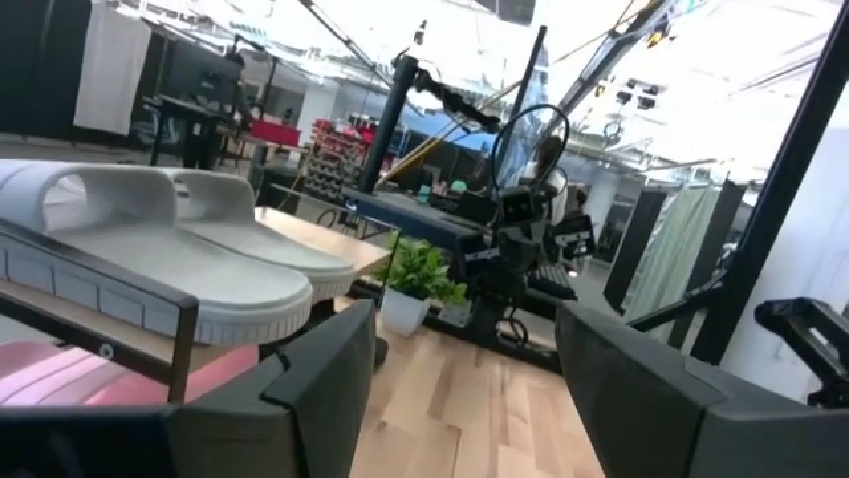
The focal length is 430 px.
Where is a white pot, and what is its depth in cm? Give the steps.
Position in the image: (402, 310)
Opposite edges: (396, 332), (407, 296)
Apparent span = √((407 - 396)² + (332 - 296)²) = 38 px
True span ≈ 6.7 cm
Depth = focal length × true span / apparent span = 430 × 6.7 / 38 = 75.8 cm
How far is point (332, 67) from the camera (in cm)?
498.4
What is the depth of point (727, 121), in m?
4.39
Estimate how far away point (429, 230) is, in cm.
114.4
